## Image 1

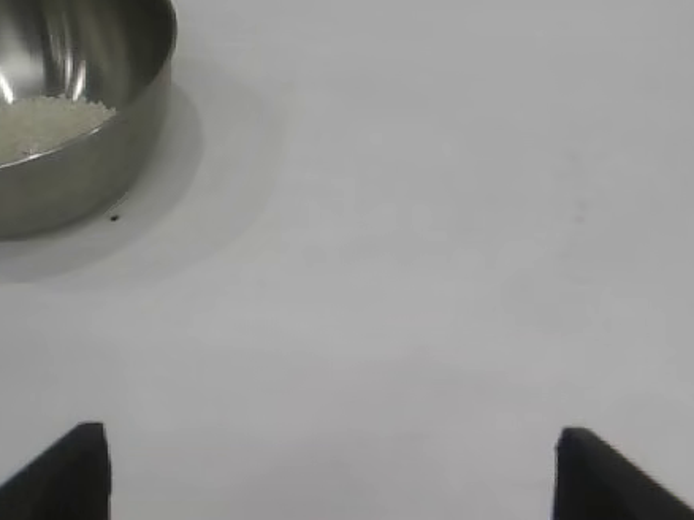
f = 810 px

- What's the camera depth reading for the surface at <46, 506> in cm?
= 9.5
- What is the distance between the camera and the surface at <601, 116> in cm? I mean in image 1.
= 51.4
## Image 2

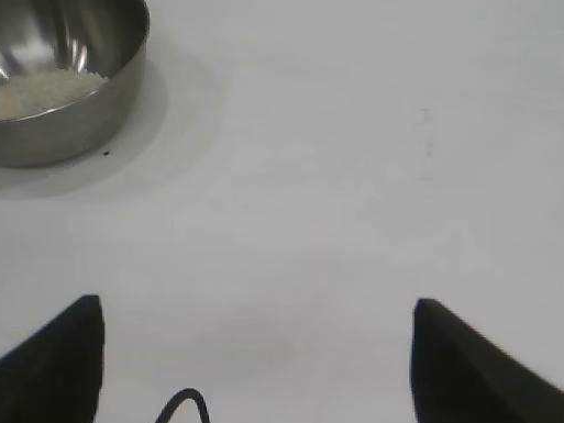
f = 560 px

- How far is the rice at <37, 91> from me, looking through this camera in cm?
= 48.9
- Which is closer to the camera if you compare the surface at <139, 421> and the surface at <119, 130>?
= surface at <139, 421>
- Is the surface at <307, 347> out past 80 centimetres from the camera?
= no
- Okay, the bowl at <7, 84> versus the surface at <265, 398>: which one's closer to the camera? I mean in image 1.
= surface at <265, 398>
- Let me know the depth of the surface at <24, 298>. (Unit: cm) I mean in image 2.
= 37.1
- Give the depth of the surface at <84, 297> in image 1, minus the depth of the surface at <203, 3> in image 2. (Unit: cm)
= -17.4
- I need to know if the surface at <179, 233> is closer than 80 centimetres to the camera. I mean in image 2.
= yes
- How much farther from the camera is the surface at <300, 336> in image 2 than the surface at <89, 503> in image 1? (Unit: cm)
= 24.7
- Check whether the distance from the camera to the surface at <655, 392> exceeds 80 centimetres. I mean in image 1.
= no
